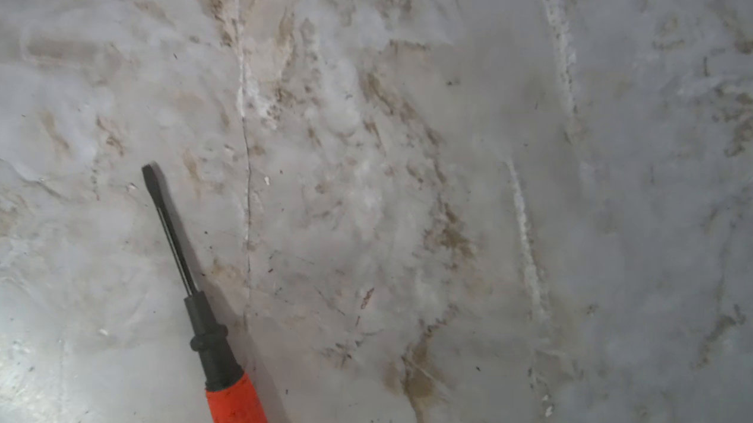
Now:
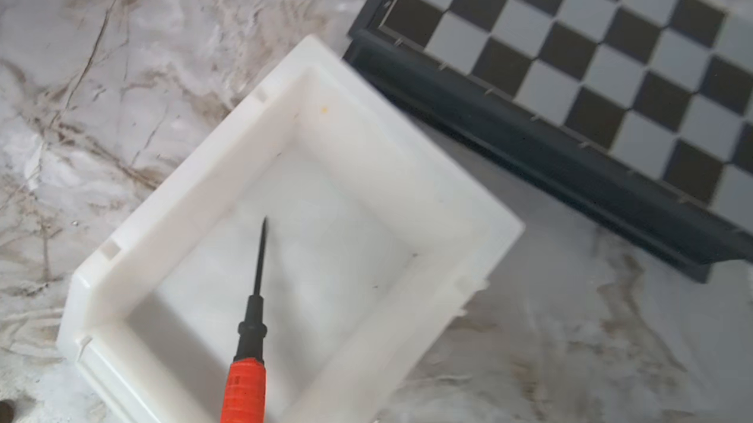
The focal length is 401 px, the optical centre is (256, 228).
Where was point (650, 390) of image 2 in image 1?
[379, 14]
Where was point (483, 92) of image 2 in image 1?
out of view
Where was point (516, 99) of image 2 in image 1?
out of view
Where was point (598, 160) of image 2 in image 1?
out of view
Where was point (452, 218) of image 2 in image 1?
out of view
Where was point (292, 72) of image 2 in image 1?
out of view
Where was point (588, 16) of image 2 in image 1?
out of view
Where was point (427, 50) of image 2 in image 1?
out of view
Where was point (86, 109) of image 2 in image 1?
out of view
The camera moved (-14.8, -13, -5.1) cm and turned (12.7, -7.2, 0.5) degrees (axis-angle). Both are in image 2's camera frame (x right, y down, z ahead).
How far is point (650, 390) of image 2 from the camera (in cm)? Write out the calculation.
In image 1: (379, 14)
Lens distortion: small, but non-square pixels can throw off triangulation
Estimated depth ≈ 22.2 cm
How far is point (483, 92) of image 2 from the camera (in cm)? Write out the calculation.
In image 1: out of view, so can't triangulate
Estimated depth ≈ 21.6 cm
